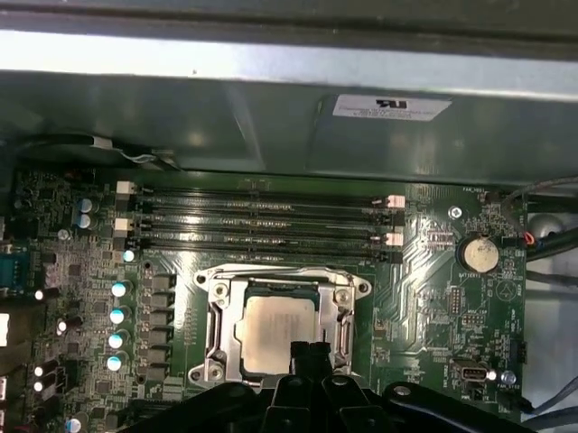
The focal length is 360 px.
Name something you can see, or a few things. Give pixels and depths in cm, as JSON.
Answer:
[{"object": "cpu cover", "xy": [281, 280], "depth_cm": 20.2}]

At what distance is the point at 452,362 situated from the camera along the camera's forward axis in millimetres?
207

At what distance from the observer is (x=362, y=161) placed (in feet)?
0.565

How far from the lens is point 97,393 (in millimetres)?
205

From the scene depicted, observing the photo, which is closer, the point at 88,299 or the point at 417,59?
the point at 417,59

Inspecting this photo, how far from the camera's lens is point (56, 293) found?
0.674 feet

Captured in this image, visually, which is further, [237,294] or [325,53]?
[237,294]

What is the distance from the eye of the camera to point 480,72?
6.2 centimetres

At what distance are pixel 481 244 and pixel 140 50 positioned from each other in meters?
0.202

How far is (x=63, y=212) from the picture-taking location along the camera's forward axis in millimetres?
209

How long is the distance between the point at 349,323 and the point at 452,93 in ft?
0.528

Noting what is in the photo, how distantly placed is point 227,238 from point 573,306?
0.719ft

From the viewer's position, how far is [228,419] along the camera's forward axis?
9.8 cm

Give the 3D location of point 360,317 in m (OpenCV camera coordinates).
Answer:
(0.043, 0.057, 0.208)

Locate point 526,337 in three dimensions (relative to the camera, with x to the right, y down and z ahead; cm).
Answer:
(15.0, 7.3, 22.1)

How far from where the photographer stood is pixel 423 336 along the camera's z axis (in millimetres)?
208

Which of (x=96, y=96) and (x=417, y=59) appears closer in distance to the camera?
(x=417, y=59)

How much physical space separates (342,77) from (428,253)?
0.170 meters
